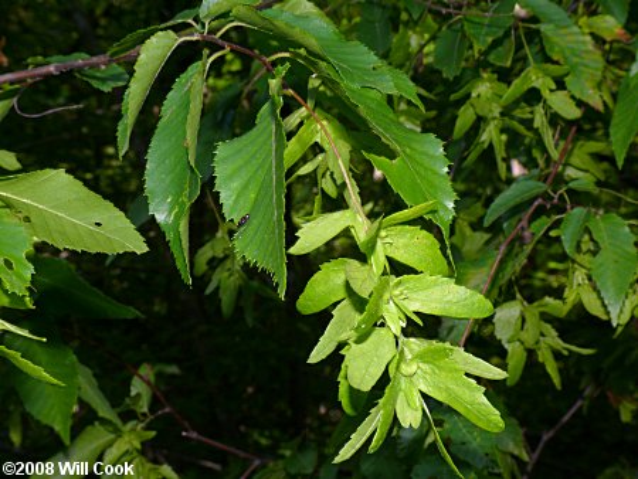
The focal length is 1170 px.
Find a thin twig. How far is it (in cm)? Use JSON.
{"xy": [521, 227], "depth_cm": 59.1}
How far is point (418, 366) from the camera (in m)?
0.363
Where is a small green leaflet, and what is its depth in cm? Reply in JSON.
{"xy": [176, 163], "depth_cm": 39.2}
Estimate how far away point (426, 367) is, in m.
0.361
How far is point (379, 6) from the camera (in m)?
0.621
